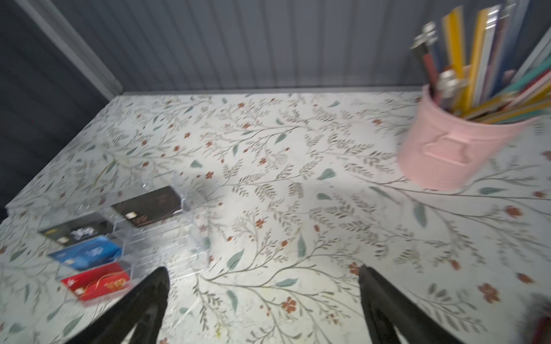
For the arm to point straight at the pink pencil cup, its up/down shift in the gripper's own frame is 12 millimetres up.
The left/right displacement of the pink pencil cup relative to the tool tip is 205 millimetres to the right.
The approach-axis offset between the TCP and the pink pencil cup is 137 millimetres.
